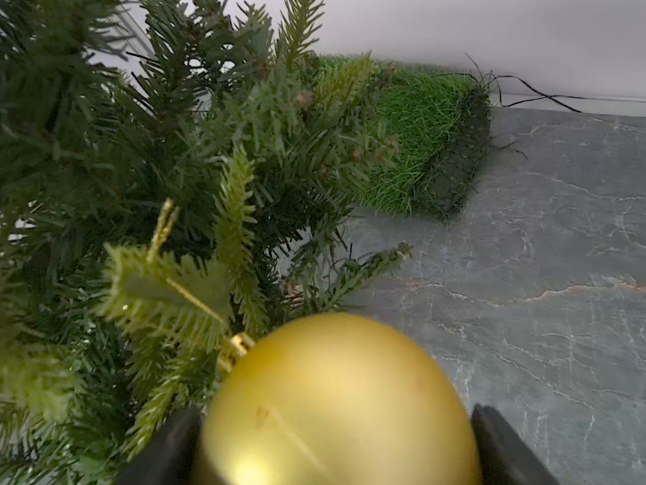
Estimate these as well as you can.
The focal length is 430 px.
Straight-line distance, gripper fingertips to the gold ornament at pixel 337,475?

around 2.9 cm

